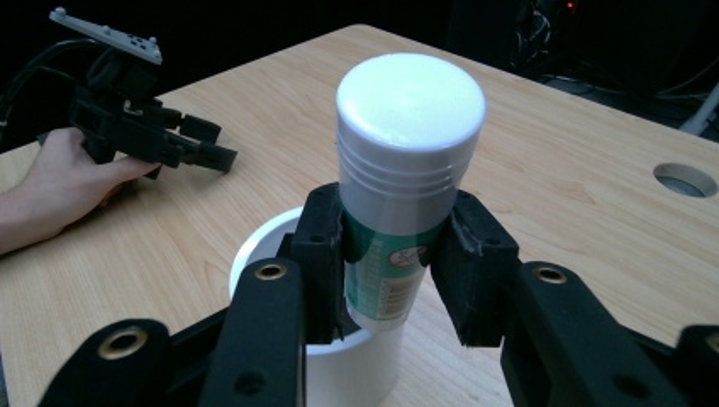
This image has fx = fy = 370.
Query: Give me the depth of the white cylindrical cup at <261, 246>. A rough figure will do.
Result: Around 19 cm
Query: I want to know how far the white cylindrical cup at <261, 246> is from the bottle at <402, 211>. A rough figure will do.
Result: Around 13 cm
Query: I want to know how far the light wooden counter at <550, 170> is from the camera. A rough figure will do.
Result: Around 36 cm
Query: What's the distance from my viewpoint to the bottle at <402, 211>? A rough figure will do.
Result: Around 7 cm
